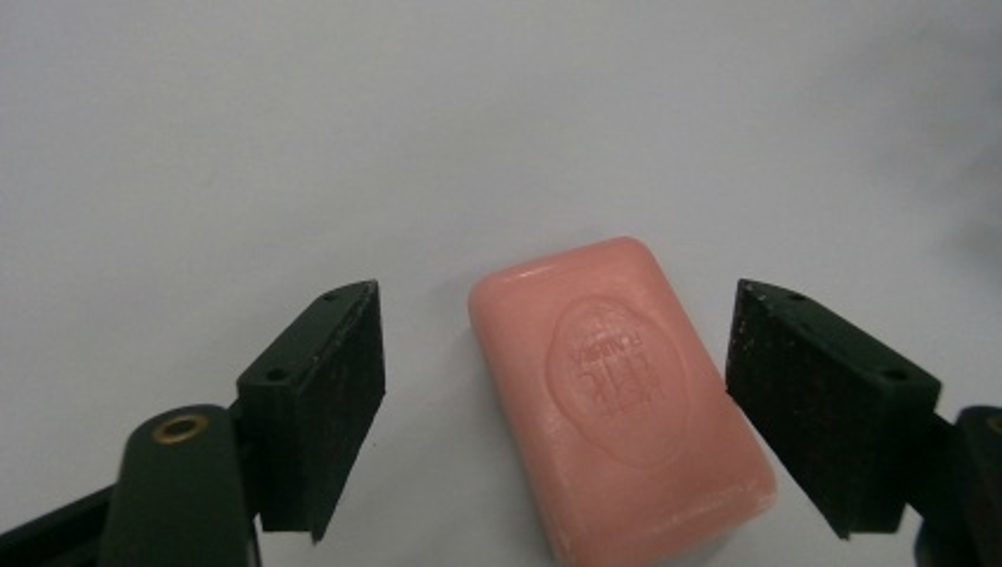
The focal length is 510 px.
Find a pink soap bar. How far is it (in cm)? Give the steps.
Location: (646, 461)
Opposite edges: (516, 439), (714, 368)
Size in pixels = √((714 - 516)² + (439 - 368)²) = 210 px
Actual size ≈ 5.0 cm
Distance from the camera = focal length × actual size / size in pixels = 510 × 5.0 / 210 = 12.1 cm
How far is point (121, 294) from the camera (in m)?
0.157
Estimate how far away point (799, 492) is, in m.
0.135
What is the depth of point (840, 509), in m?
0.071
